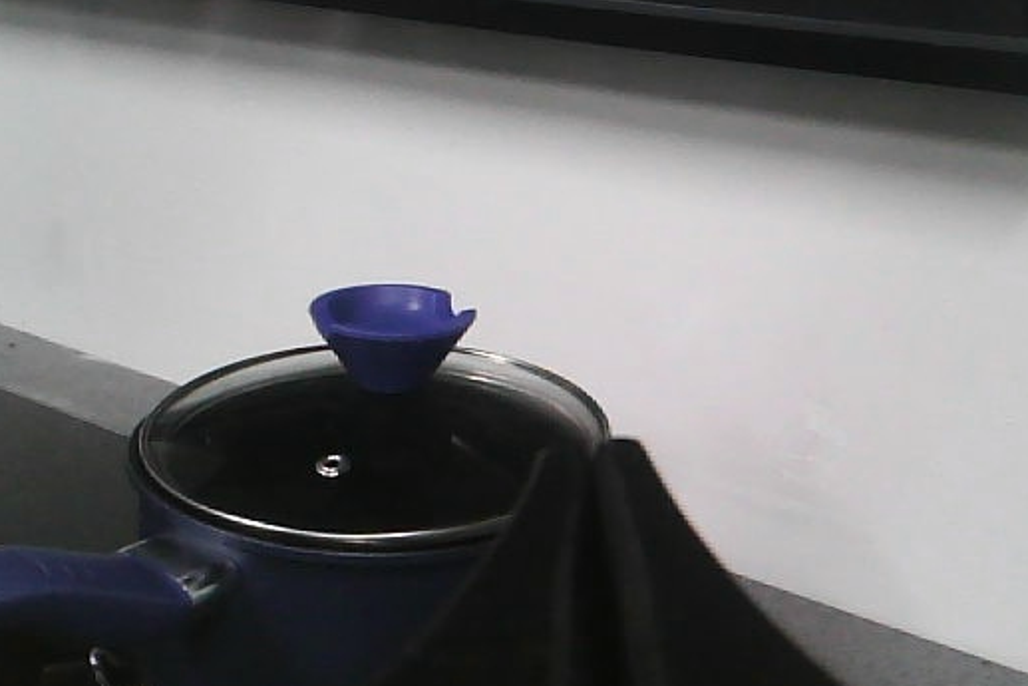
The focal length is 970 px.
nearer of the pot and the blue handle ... the blue handle
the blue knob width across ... 0.048 m
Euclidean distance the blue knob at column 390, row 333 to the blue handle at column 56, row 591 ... 0.150 m
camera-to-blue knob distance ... 0.377 m
